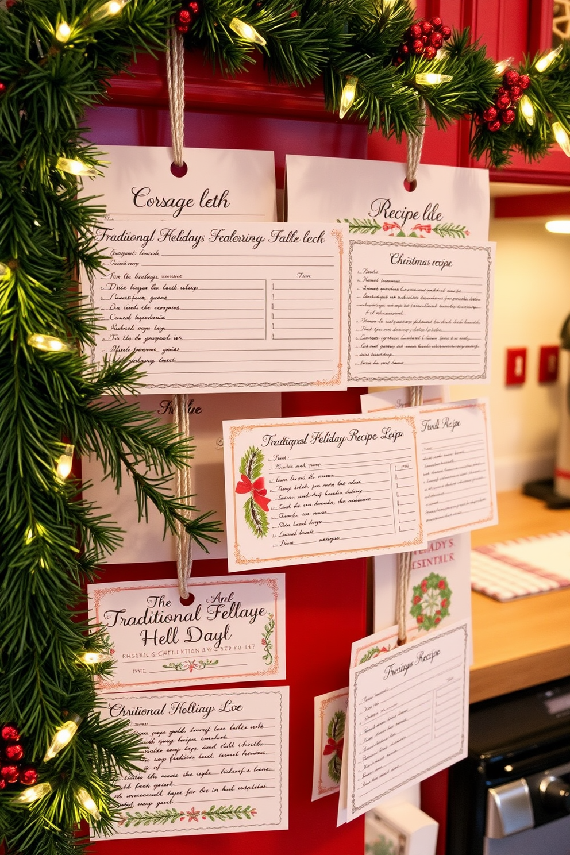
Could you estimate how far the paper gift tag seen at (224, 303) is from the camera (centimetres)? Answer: 67.3 cm
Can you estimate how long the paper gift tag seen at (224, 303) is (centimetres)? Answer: 15.2 cm
